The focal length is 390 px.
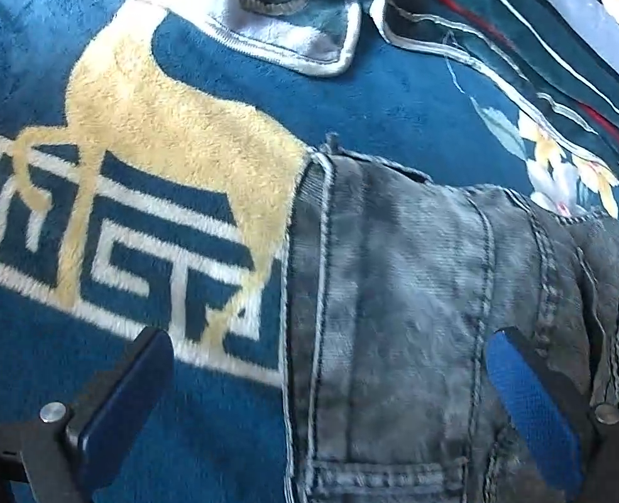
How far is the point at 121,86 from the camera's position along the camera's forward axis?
16.0 centimetres

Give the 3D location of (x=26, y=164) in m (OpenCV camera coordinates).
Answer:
(-0.123, -0.034, 0.131)

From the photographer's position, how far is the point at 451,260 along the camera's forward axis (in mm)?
138

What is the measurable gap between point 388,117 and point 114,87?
0.156 metres

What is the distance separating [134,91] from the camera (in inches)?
6.36

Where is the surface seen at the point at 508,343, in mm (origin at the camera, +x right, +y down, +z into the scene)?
(56, 27, 97)

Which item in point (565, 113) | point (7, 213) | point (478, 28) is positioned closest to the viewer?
point (7, 213)

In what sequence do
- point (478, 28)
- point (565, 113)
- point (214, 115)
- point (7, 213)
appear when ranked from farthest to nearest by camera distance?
1. point (565, 113)
2. point (478, 28)
3. point (214, 115)
4. point (7, 213)

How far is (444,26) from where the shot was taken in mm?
254

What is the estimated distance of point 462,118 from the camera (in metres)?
0.248

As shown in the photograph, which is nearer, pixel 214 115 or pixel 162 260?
pixel 162 260

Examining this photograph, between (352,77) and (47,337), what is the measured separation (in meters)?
0.212

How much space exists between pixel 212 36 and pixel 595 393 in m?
0.278

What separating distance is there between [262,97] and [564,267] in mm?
172

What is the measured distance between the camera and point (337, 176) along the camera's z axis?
13.4 centimetres

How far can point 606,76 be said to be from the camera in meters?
0.302

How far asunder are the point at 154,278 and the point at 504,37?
1.107ft

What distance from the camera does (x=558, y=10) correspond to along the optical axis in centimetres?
27.0

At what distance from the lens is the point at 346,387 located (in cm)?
13.5

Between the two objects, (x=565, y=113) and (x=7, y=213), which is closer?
(x=7, y=213)

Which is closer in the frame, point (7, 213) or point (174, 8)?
point (7, 213)

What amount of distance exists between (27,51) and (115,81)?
6.1 centimetres

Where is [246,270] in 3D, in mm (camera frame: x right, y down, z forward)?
(-26, 8, 159)
